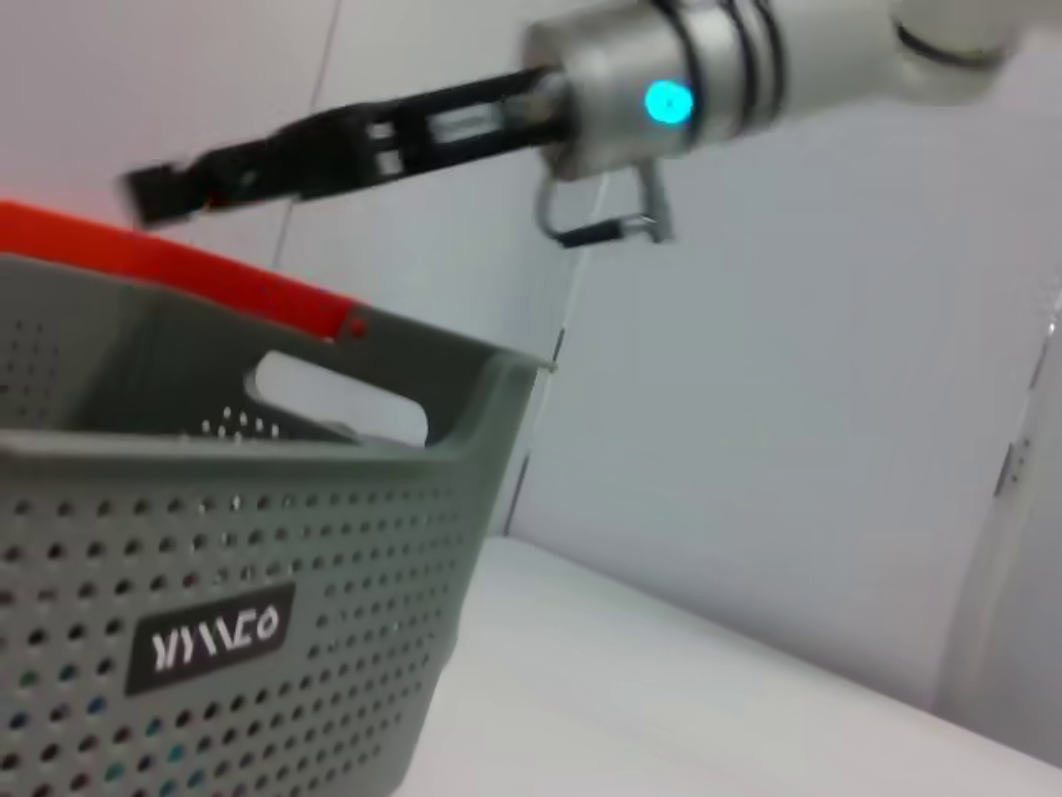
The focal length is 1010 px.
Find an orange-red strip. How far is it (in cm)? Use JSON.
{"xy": [183, 268], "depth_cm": 52.6}
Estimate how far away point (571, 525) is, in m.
0.95
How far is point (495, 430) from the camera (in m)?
0.38
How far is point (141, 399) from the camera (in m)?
0.52
